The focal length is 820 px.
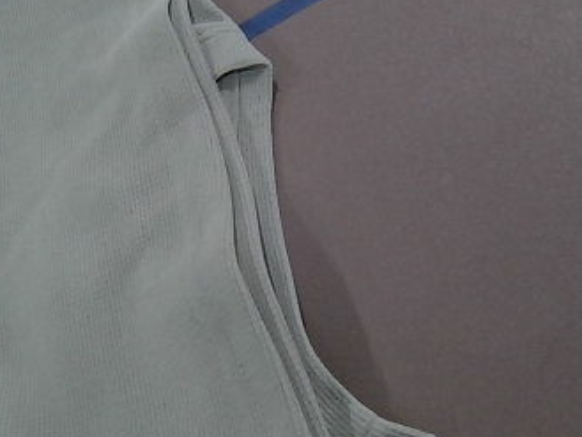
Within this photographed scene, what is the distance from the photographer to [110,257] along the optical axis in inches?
12.31

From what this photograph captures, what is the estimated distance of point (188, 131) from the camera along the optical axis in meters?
0.318

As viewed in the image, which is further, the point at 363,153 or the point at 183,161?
the point at 183,161

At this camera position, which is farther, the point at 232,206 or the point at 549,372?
the point at 232,206

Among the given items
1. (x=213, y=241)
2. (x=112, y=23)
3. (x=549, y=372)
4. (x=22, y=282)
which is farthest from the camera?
(x=112, y=23)

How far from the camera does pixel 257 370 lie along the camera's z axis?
0.268 metres

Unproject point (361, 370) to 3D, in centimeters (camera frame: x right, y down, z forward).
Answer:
(2.2, 4.8, 25.6)

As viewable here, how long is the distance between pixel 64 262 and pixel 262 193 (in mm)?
87

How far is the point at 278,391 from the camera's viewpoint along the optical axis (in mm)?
260

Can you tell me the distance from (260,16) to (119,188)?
0.088 meters

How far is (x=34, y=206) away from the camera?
34.0 centimetres

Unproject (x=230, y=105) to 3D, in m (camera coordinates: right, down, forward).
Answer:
(-0.023, -0.043, 0.317)

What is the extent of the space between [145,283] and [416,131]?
11.2 centimetres

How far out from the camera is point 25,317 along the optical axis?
1.050ft

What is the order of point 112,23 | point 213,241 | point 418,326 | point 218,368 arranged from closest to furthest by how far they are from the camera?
1. point 418,326
2. point 218,368
3. point 213,241
4. point 112,23

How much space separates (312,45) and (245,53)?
2.6 centimetres

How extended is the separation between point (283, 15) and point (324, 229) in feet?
0.315

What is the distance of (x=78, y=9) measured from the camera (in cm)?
38.1

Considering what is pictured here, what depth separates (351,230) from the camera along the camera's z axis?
0.906 feet

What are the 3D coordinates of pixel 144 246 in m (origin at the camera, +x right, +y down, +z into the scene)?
(-0.056, 0.011, 0.308)

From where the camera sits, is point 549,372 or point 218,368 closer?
point 549,372

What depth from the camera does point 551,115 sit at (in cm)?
26.4

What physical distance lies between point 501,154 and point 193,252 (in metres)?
0.112
